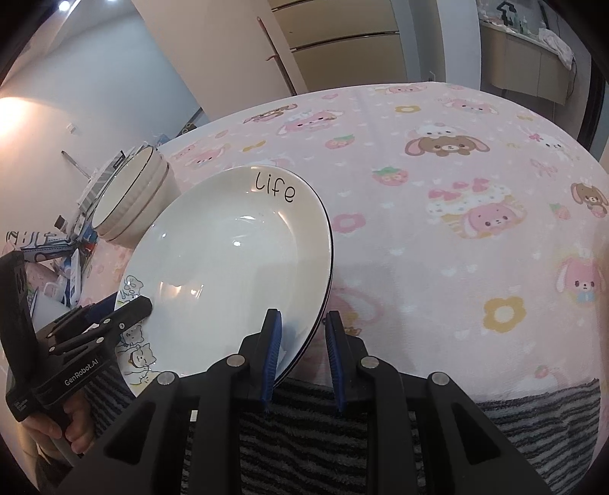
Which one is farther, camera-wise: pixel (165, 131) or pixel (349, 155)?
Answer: pixel (165, 131)
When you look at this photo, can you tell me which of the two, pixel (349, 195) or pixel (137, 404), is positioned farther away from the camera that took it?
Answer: pixel (349, 195)
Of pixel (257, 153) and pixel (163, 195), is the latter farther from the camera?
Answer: no
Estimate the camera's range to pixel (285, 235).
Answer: 166 millimetres
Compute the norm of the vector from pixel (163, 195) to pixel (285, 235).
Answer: 147 millimetres
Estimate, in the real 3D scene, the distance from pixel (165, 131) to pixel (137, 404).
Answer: 3377 millimetres
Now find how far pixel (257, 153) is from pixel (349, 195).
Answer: 153 millimetres
